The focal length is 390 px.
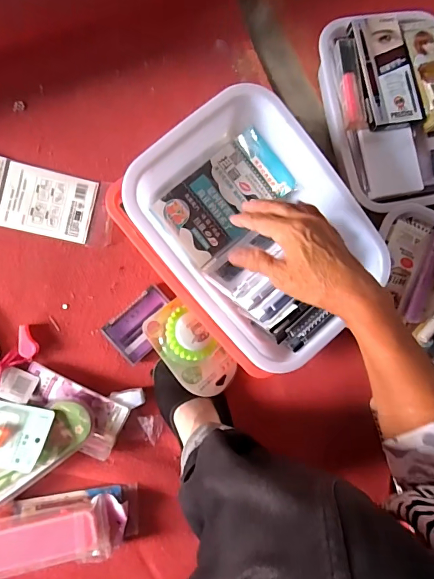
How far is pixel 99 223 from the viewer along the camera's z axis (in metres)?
0.56

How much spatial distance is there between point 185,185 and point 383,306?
27.6cm

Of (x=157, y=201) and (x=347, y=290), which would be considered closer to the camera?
(x=347, y=290)

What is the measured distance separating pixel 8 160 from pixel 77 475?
0.45 meters

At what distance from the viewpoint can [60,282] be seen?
0.55 metres

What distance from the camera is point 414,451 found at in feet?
0.99

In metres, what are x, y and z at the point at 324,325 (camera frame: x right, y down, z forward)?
(0.126, 0.042, 0.452)

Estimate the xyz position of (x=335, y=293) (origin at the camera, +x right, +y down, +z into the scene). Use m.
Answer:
(0.098, 0.003, 0.320)

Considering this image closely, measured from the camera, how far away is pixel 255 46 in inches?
24.51

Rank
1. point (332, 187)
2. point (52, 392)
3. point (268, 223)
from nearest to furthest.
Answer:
point (268, 223), point (332, 187), point (52, 392)

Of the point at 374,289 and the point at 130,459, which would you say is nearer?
the point at 374,289

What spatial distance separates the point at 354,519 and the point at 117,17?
0.65 meters

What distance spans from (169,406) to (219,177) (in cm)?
31.4

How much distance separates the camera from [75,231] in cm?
55.6

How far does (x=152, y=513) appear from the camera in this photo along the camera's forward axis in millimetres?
553

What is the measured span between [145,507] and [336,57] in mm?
695

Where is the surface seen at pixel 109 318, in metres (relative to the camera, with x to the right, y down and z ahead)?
(-0.157, 0.042, 0.563)

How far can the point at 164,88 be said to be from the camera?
0.60 metres

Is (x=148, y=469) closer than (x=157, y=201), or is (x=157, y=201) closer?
(x=157, y=201)

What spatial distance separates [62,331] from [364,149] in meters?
0.51

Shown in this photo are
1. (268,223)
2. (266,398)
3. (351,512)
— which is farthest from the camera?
(266,398)

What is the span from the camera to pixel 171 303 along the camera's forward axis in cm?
56.5

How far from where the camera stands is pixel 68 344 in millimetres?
550
